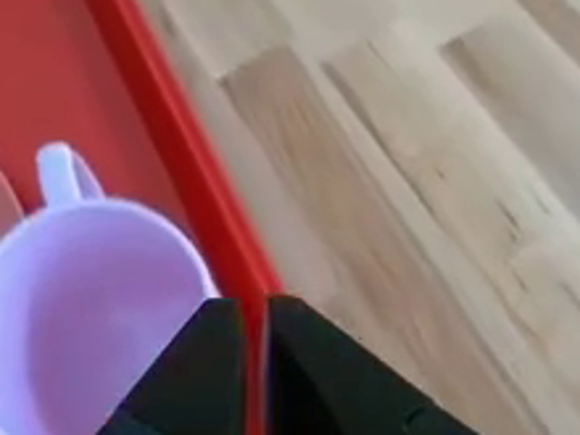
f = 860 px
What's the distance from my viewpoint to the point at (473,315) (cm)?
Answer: 35.0 cm
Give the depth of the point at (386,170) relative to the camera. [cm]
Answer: 37.5 cm
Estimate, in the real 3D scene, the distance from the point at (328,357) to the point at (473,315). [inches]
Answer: 10.8 in
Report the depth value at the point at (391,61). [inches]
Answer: 15.5 in
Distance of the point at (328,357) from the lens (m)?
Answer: 0.086 m
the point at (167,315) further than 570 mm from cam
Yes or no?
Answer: no
